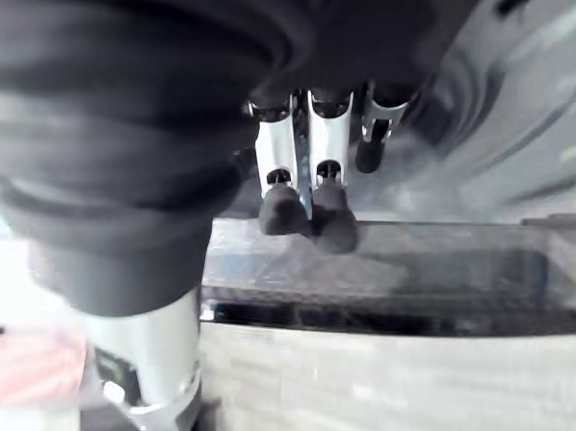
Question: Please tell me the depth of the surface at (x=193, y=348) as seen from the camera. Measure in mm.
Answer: 83 millimetres.

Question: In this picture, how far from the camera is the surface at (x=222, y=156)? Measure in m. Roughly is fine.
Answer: 0.06 metres.

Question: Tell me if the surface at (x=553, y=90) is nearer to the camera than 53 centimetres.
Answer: Yes.

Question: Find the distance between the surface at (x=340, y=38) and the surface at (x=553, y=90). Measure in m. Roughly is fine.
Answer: 0.24 metres.

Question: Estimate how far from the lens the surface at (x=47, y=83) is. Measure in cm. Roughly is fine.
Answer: 4 centimetres.

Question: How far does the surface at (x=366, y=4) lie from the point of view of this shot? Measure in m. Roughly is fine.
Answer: 0.06 metres.

